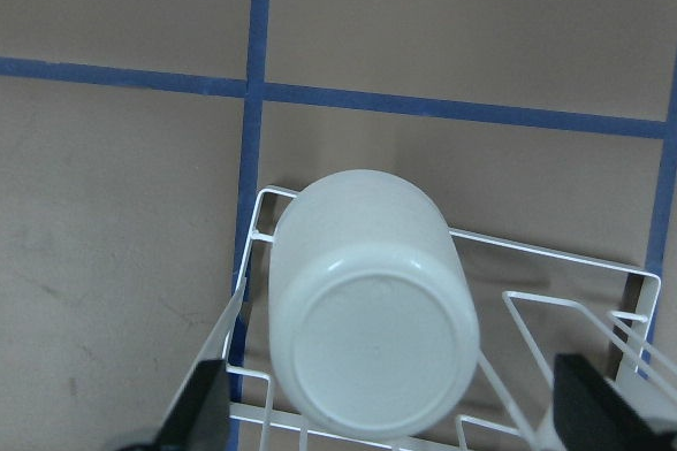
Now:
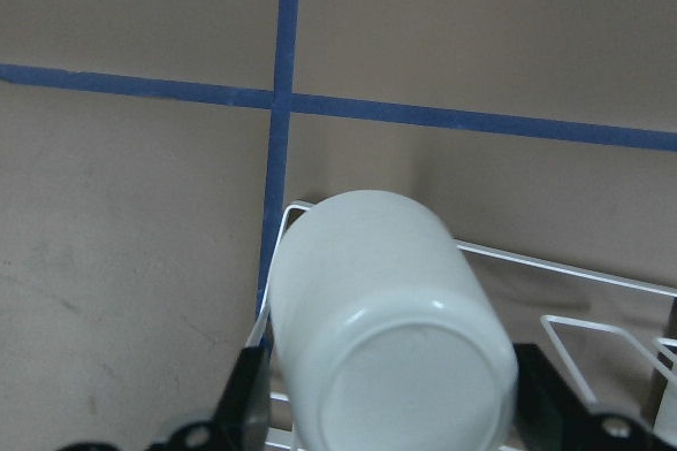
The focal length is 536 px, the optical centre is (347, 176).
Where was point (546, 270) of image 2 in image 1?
[507, 250]
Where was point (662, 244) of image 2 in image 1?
[616, 223]
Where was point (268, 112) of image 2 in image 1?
[242, 100]
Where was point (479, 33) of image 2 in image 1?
[442, 25]
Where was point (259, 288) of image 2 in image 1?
[234, 269]
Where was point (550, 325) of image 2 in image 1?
[511, 300]
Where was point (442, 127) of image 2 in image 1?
[408, 114]
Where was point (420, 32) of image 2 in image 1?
[386, 24]
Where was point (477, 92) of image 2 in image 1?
[440, 80]
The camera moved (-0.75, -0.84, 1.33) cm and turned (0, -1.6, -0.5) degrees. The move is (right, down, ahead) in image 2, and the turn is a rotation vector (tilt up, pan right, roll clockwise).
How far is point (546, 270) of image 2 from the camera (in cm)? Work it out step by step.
Match in image 1: (507, 250)
Lens distortion: small
Without the rotation = (507, 250) rotated by (0, 1.6, 0.5) degrees = (523, 252)
Shift in x = 523 - 546 = -23 px
Pixels from centre = 523 - 347 = 176 px
Depth = (focal length * move right - pixels from centre * move ahead) / shift = (536 * (-0.75) - 176 * 1.33) / (-23) = (-402 - 234.08) / (-23) = -636.08 / (-23) = 27.7 cm
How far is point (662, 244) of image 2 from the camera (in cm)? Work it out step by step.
Match in image 1: (616, 223)
Lens distortion: small
Without the rotation = (616, 223) rotated by (0, 1.6, 0.5) degrees = (635, 226)
Shift in x = 635 - 662 = -27 px
Pixels from centre = 635 - 347 = 288 px
Depth = (focal length * move right - pixels from centre * move ahead) / shift = (536 * (-0.75) - 288 * 1.33) / (-27) = (-402 - 383.04) / (-27) = -785.04 / (-27) = 29.1 cm
